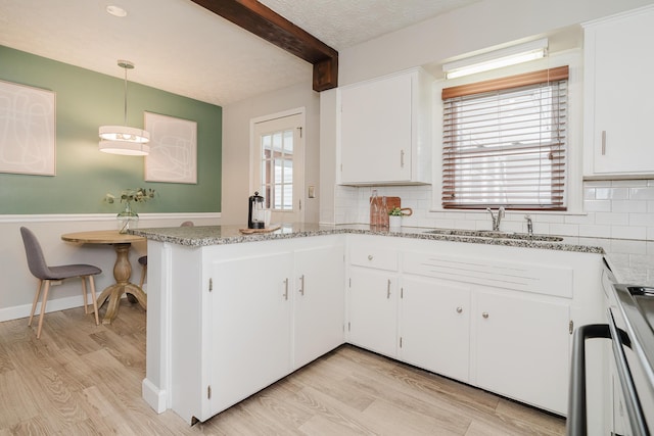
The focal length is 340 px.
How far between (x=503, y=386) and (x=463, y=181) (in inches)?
58.2

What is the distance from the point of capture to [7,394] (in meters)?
1.94

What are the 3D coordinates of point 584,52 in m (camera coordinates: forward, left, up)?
(1.96, -1.50, 0.97)

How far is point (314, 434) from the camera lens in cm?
165

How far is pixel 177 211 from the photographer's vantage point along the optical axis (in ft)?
14.5

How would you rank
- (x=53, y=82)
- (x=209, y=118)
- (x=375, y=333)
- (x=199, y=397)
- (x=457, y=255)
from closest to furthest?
(x=199, y=397) → (x=457, y=255) → (x=375, y=333) → (x=53, y=82) → (x=209, y=118)

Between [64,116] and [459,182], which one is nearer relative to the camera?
[459,182]

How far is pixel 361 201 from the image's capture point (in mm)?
3236

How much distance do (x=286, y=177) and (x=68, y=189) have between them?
228 cm

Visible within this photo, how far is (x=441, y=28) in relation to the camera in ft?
8.04

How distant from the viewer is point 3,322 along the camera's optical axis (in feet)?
10.3

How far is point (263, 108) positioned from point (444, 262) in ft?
10.3

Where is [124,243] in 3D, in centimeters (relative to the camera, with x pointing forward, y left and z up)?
(340, 205, -26)

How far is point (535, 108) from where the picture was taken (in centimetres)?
238

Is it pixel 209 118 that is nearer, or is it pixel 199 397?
pixel 199 397

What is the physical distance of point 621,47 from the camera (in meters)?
1.84

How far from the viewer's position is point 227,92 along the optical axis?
167 inches

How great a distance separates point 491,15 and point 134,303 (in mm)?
4303

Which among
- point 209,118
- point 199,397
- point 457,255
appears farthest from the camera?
point 209,118

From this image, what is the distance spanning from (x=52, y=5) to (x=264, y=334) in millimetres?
2810

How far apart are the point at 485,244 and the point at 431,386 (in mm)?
941

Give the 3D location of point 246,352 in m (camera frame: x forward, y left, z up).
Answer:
(1.85, 0.44, -0.74)

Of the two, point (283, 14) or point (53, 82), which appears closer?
point (283, 14)
